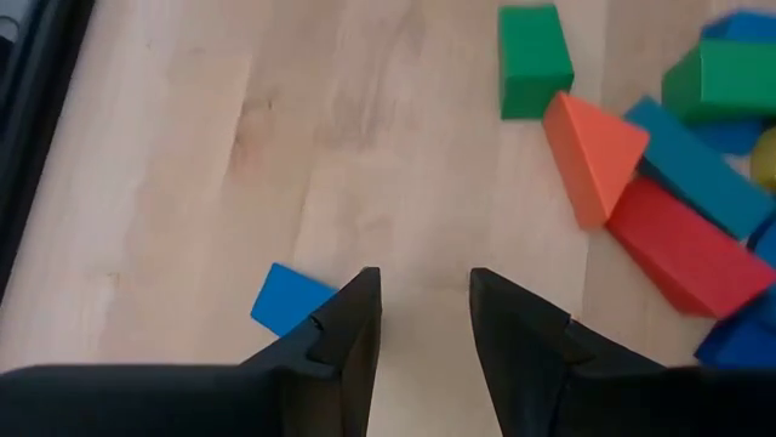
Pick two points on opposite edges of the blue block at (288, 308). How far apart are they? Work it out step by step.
Real size ≈ 3.0 cm
Edge pixels: (276, 334), (305, 276)
Size in the image = √((305 − 276)² + (334 − 276)²) = 65 px
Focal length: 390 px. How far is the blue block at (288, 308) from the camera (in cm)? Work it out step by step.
Depth = focal length × real size ÷ size in the image = 390 × 3.0 ÷ 65 = 18.0 cm
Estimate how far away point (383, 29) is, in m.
0.214
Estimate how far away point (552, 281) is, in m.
0.182
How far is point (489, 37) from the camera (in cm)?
20.7
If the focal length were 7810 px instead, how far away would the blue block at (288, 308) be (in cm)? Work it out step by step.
Depth = focal length × real size ÷ size in the image = 7810 × 3.0 ÷ 65 = 360.5 cm
